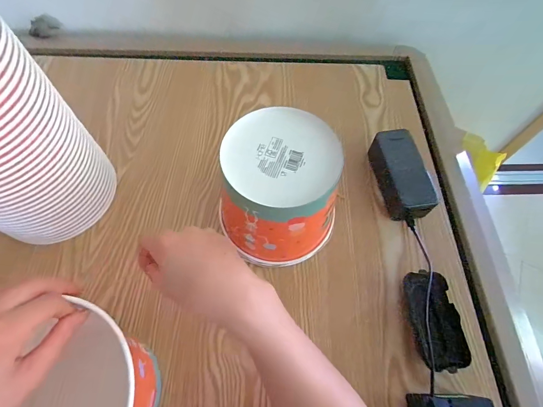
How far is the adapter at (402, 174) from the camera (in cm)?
44.8
